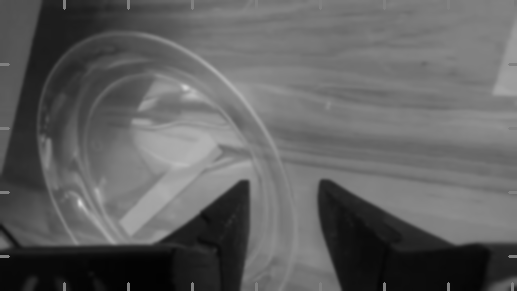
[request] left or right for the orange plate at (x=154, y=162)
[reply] left
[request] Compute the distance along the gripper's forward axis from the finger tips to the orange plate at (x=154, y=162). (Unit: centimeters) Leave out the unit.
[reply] 3.5
